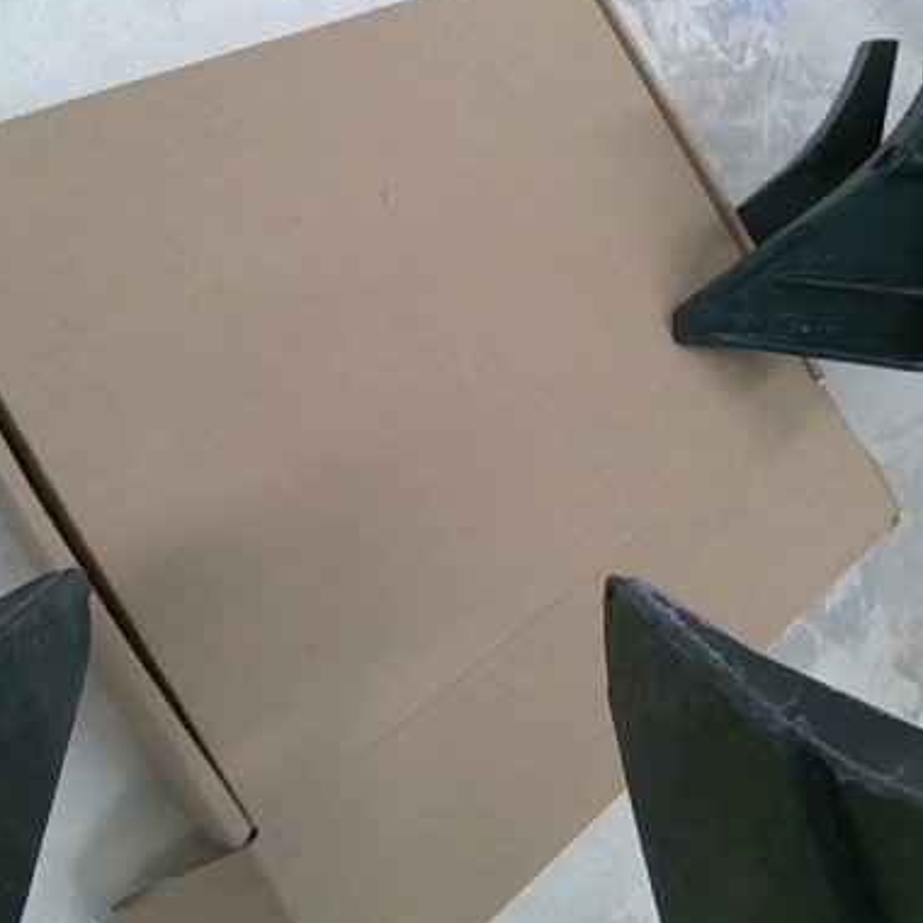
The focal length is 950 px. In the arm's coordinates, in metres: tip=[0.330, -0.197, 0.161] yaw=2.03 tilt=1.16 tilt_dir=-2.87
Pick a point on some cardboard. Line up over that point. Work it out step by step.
Cardboard: pixel (285, 326)
Going straight down, the gripper lands at: (203, 634)
Error right in the image ≈ 0.017 m
Error up in the image ≈ 0.081 m
Image right, in the arm's axes = (cos(yaw), sin(yaw)) = (cos(2.03), sin(2.03)) = (-0.443, 0.896)
Image up, in the arm's axes = (-sin(yaw), cos(yaw)) = (-0.896, -0.443)
Move = error right · image right + error up · image up = 0.017 · (-0.443, 0.896) + 0.081 · (-0.896, -0.443) = (-0.080, -0.021) m
Goal = tip + move = (0.330, -0.197) + (-0.080, -0.021) = (0.250, -0.218) m
Length of the move = √((-0.080)² + (-0.021)²) = 0.083 m
Lined up already (within 0.02 m)? 0.083 ≥ 0.02, so no
